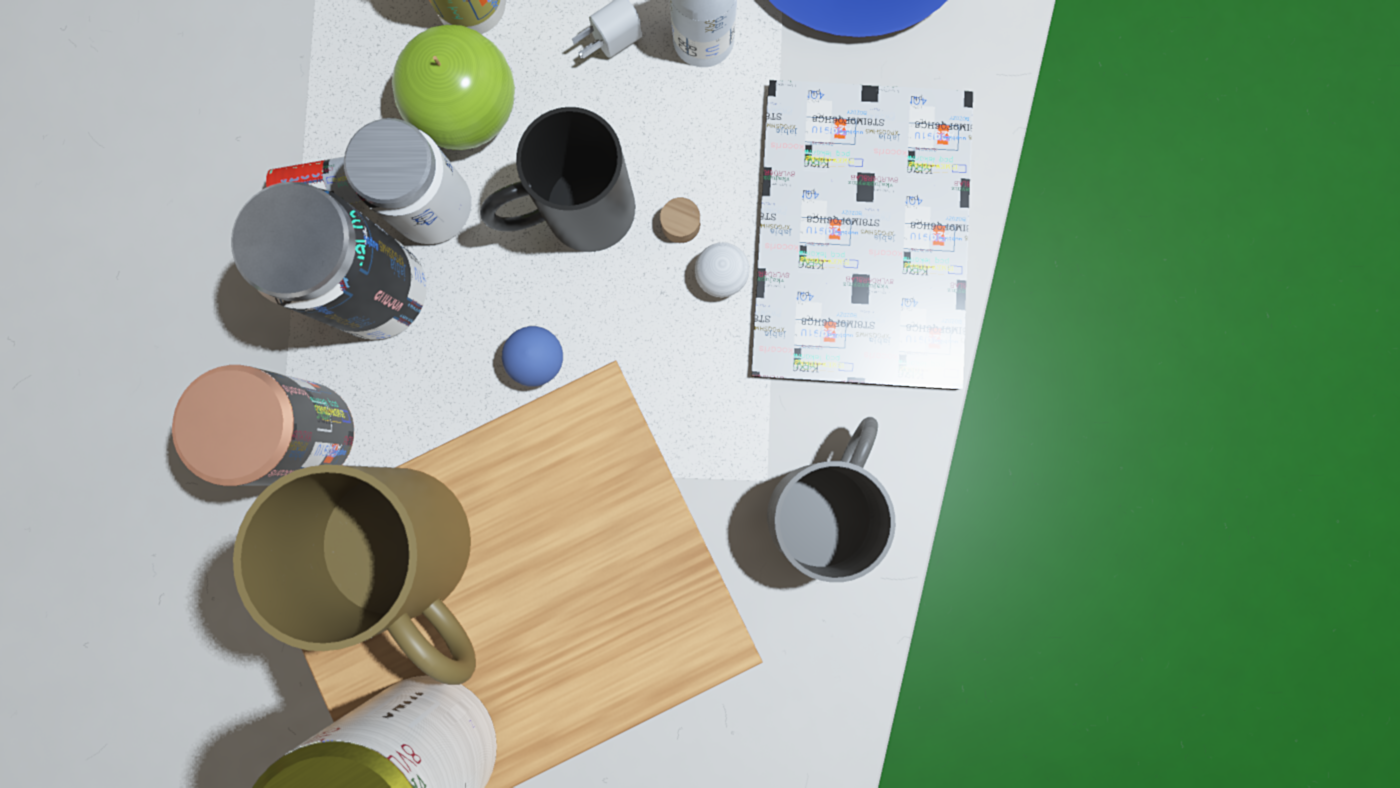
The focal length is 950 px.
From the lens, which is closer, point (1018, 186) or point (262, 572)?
point (262, 572)

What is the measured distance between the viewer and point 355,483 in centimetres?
45.3

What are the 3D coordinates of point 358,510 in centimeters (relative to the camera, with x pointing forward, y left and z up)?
(45.7, 16.3, -5.6)

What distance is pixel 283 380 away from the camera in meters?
0.599

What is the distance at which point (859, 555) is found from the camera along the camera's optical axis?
2.134ft

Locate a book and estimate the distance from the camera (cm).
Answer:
(864, 235), 68.5 cm

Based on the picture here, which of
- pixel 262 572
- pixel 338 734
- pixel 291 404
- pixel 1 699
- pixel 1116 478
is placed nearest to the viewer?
pixel 338 734

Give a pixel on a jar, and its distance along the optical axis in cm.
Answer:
(327, 261), 54.5 cm

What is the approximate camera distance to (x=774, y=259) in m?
0.684

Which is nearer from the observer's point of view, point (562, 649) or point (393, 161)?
point (562, 649)

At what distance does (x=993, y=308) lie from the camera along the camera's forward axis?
1.484 m

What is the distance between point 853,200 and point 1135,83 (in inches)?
42.13

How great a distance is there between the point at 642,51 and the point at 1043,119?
39.69 inches

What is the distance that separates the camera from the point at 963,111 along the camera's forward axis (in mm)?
693

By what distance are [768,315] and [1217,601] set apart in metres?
1.118

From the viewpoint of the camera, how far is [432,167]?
1.987 ft

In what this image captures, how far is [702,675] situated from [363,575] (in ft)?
0.551

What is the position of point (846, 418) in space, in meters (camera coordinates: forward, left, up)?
(0.685, -0.105, -0.018)

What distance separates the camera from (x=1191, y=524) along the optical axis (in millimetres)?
1451
